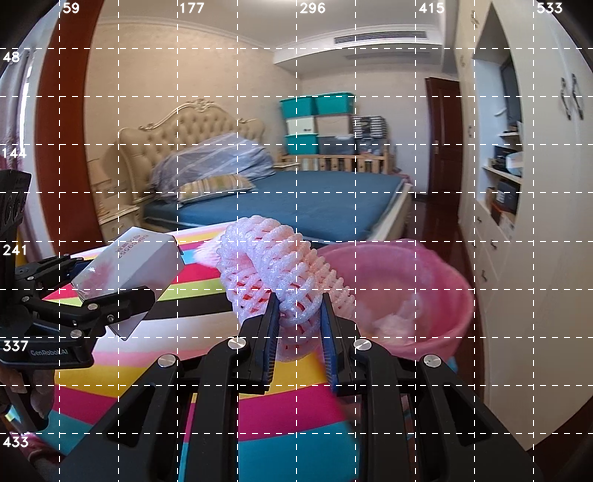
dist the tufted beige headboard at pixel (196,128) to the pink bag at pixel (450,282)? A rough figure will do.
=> ~2.6 m.
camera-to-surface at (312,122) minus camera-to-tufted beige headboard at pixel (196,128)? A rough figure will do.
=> ~1.1 m.
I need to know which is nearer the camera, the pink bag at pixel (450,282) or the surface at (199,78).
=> The pink bag at pixel (450,282).
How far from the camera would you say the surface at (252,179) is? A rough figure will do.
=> ~2.1 m.
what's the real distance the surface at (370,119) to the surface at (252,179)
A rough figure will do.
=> ~1.9 m.
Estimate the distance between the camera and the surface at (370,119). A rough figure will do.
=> ~2.7 m.
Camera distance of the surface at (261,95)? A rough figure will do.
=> ~2.9 m.
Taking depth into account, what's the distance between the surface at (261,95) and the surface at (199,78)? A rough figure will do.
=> ~1.2 m.
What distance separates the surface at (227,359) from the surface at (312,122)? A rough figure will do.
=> ~3.7 m.
